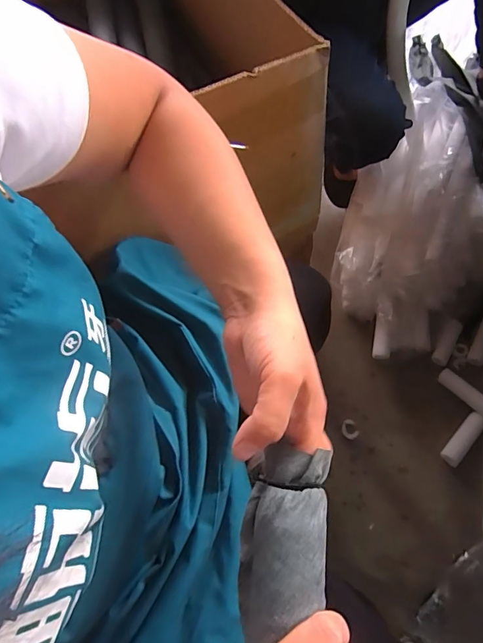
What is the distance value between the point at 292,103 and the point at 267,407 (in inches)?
16.11

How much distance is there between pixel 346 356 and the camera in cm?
105.2

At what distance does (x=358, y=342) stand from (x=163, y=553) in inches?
31.36

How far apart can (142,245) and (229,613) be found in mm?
397

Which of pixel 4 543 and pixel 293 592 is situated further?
pixel 293 592

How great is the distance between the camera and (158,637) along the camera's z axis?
362 mm

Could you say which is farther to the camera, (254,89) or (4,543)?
(254,89)

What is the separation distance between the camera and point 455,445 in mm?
929

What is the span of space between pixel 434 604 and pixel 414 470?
259mm

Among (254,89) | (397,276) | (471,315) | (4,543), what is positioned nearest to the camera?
(4,543)

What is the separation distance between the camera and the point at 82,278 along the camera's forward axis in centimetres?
26.6

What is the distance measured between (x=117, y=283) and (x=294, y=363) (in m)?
0.265

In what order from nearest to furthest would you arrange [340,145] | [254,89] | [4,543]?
[4,543]
[254,89]
[340,145]

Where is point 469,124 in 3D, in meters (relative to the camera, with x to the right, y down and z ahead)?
(0.622, -0.537, 0.972)

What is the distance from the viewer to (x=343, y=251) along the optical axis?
39.89 inches

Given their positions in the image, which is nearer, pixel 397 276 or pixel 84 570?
pixel 84 570

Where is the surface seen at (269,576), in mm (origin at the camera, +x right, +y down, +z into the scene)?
(19, 138, 229)

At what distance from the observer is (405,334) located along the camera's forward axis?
40.41 inches

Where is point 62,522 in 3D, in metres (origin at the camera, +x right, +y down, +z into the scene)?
(-0.082, 0.095, 0.215)

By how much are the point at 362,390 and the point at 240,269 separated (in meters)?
0.835

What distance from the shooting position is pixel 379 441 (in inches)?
38.67

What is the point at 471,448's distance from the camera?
36.21 inches

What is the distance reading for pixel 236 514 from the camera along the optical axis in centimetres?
42.5
